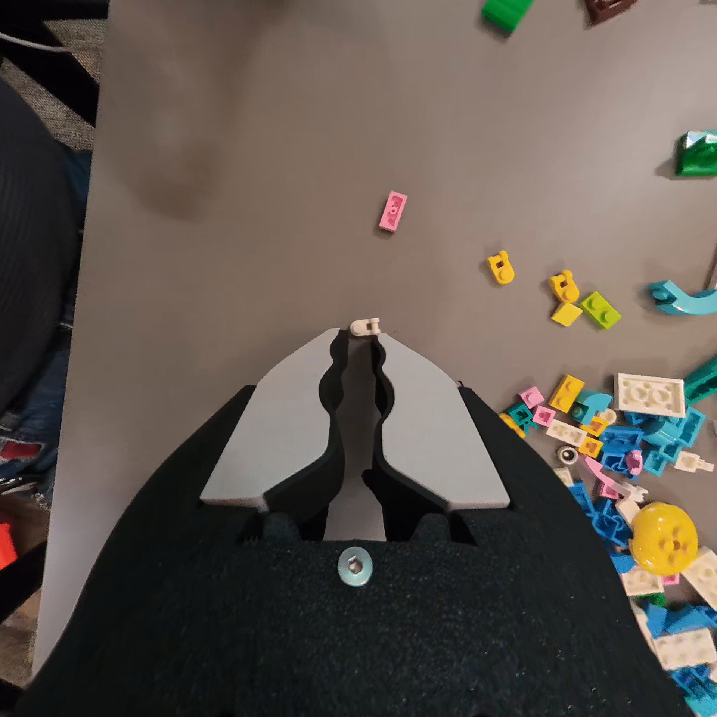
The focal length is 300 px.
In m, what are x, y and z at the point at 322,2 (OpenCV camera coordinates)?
(-0.017, -0.164, 0.139)

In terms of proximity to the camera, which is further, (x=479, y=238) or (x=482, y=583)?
(x=479, y=238)

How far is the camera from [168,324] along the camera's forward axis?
0.531 ft

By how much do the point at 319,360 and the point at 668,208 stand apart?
0.532 feet

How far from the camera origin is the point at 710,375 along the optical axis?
0.414 ft

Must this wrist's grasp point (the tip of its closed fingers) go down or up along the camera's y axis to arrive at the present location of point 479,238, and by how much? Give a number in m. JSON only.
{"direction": "up", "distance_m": 0.046}

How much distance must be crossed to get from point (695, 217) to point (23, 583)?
0.65 meters

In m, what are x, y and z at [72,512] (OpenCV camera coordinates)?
(-0.170, 0.092, 0.179)

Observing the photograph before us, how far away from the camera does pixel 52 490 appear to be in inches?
12.04

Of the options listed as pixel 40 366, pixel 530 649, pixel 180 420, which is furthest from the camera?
pixel 40 366

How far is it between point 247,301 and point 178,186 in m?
0.07

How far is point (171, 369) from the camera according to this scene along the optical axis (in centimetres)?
16.4

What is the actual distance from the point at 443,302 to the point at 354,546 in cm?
11.7

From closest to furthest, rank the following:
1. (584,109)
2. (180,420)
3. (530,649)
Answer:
(530,649)
(584,109)
(180,420)

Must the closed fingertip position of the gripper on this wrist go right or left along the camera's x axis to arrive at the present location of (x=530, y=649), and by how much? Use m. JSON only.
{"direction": "right", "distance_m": 0.023}

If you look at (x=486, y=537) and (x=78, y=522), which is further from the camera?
(x=78, y=522)

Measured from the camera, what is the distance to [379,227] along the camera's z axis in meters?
0.14

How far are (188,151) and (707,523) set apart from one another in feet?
1.00

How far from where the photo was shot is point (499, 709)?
3.7 centimetres

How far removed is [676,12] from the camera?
12.3cm

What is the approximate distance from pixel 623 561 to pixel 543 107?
0.20m

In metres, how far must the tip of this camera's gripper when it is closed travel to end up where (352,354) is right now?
0.01

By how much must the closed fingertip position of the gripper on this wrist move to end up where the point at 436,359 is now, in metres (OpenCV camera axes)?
(0.037, 0.011, 0.004)

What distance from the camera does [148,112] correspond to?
0.502 feet

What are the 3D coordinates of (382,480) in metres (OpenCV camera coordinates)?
(0.006, 0.029, 0.071)

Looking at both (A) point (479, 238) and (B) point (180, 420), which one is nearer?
(A) point (479, 238)

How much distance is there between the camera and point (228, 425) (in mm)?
80
